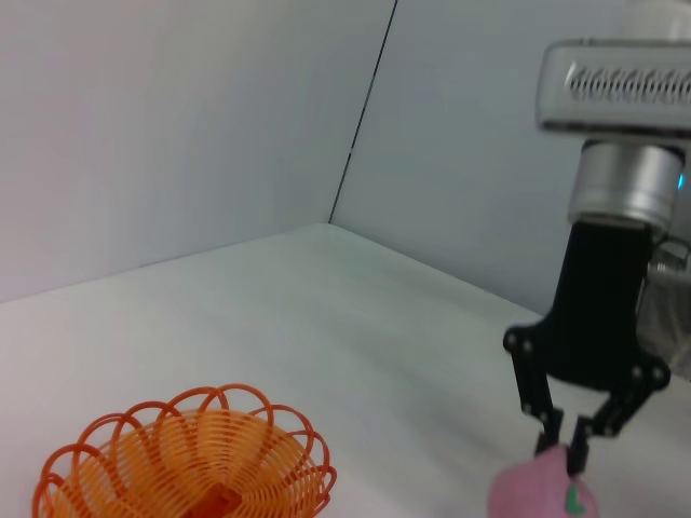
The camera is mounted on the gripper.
Let me know the depth of point 112,250. Measure in millimeters. No need to be exact. Tell me briefly. It's about 583 millimetres away.
What depth does the camera see point 197,460 at? Measure in millimeters. No need to be exact. Tell me briefly. Maybe 385 millimetres.
By how much does the camera's distance to point 470,93 exceed its distance to point 290,22? Measure in millimeters. No need to be exact. Tell me briefly. 174 millimetres farther.
Estimate the distance that separates point 219,153 and point 112,250. Measure in millimeters. No need to be exact. Tell me briefly. 150 millimetres or so.
How far back from the lens is point 61,124? Measure in millimeters. No need to be exact. Tell me briefly. Somewhere near 482 millimetres.
Guess how far point 219,153 is from the lens. Measure in millimeters. No need to be exact. Tell me briefly. Close to 663 millimetres.
Point 623,208 is how far from the camera? Measure in millimeters. No need to be exact. Tell me briefly. It's about 350 millimetres away.
